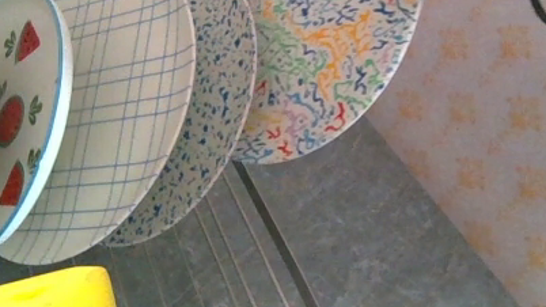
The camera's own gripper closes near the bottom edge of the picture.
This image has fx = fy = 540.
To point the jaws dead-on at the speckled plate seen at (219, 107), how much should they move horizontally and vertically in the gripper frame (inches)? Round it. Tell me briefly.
You'd move 4 in left and 5 in down.
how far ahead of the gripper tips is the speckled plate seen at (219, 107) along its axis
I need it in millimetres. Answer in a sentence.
To be level with the speckled plate seen at (219, 107), the gripper must still advance 295 mm.
